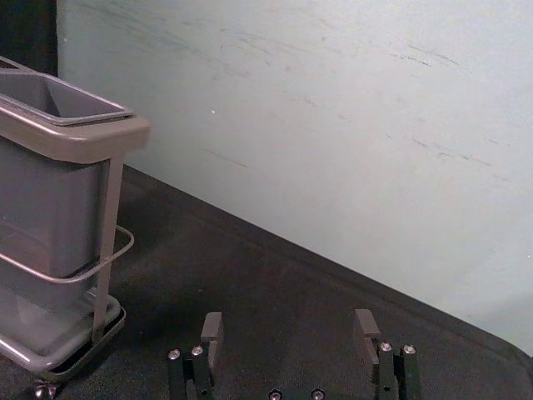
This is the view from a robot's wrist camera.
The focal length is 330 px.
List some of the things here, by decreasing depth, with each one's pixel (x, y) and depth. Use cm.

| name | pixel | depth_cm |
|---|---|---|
| gray metal rolling cart | [63, 147] | 12.9 |
| gray plastic bin | [58, 138] | 12.7 |

